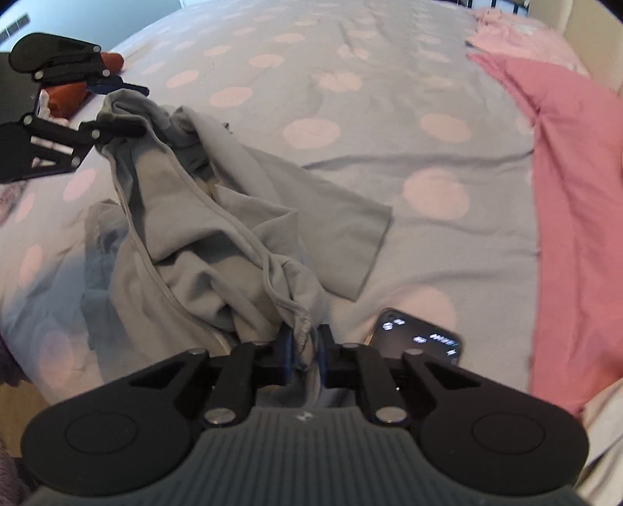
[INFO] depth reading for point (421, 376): 7 cm.
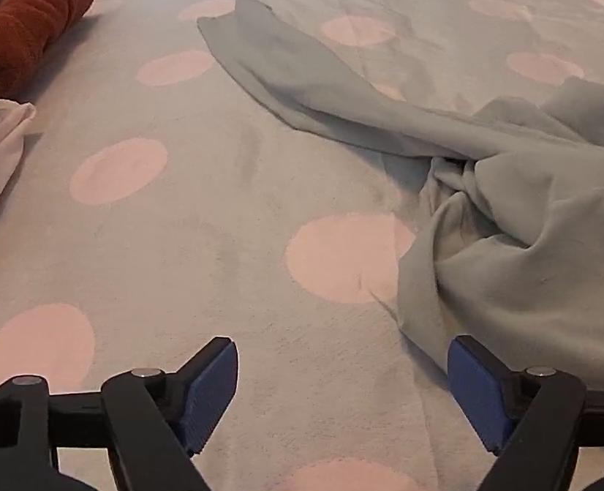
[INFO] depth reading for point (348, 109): 36 cm.
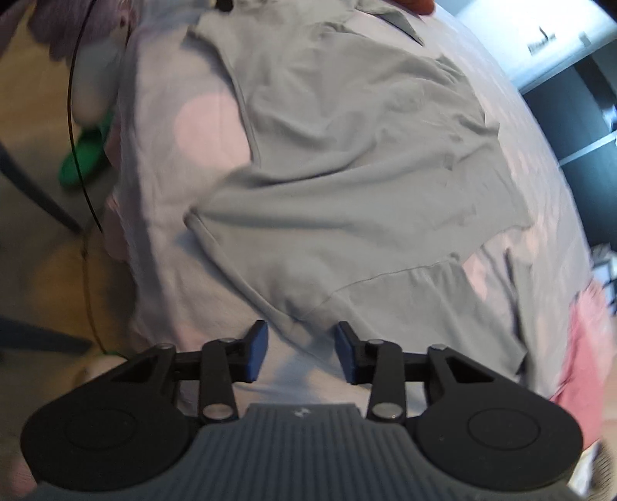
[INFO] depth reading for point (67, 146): 54 cm.
